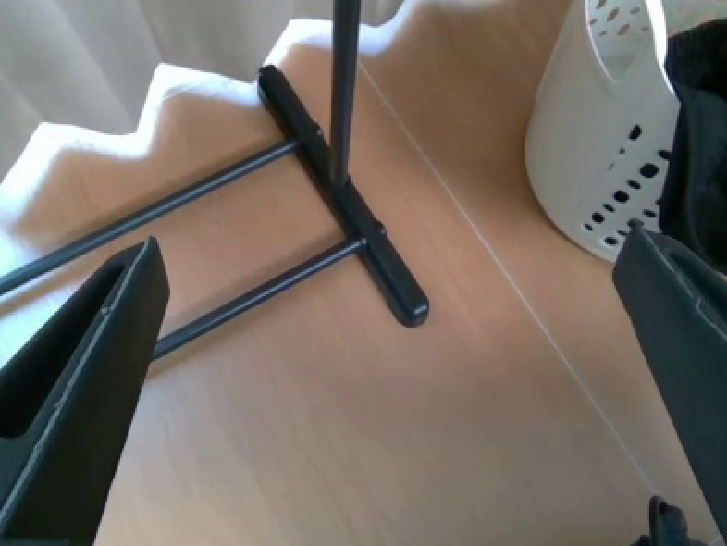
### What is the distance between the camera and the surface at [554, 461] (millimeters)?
Around 712 millimeters.

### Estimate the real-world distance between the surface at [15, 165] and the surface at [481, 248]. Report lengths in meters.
Roughly 0.630 meters.

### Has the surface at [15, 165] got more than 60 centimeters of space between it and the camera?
yes

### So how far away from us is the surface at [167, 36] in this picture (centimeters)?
About 75.7 centimeters from the camera.

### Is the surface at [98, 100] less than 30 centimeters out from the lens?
no

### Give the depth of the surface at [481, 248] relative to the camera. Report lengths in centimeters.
Depth: 79.9 centimeters.

